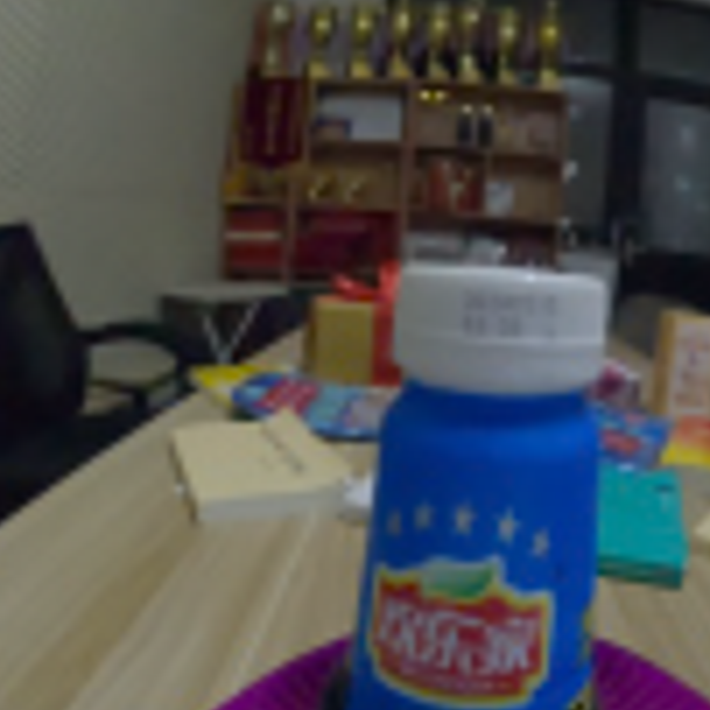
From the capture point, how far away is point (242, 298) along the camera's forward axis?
2679mm

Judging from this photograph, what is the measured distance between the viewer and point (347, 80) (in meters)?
3.117

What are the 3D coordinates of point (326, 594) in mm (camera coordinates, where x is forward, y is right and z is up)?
(367, -21, -149)

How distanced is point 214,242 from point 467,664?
337.2 cm

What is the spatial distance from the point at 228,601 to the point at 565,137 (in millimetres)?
3175

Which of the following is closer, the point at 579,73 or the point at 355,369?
the point at 355,369

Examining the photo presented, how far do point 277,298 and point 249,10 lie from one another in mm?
1719

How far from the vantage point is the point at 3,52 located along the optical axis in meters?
1.433

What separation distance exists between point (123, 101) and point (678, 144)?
2.920m

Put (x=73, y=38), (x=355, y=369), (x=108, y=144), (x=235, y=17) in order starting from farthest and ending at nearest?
1. (x=235, y=17)
2. (x=108, y=144)
3. (x=73, y=38)
4. (x=355, y=369)

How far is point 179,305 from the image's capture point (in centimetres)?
279.7

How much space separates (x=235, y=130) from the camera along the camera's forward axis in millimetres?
3232

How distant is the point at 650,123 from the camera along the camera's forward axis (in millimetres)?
3075

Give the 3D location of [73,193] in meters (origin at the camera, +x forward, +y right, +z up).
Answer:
(2.018, -1.044, 0.595)

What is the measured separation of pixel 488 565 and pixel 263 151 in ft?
11.141

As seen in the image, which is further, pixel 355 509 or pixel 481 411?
pixel 355 509

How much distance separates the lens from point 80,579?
36.2 cm

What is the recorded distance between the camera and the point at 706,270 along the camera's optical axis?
3143mm

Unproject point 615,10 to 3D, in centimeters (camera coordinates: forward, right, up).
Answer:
(299.1, 142.9, 209.8)

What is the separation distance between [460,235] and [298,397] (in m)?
2.663

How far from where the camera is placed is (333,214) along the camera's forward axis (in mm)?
3281

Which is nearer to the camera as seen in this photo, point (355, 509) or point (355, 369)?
point (355, 509)

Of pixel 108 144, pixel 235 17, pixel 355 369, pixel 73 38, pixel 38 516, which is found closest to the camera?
pixel 38 516
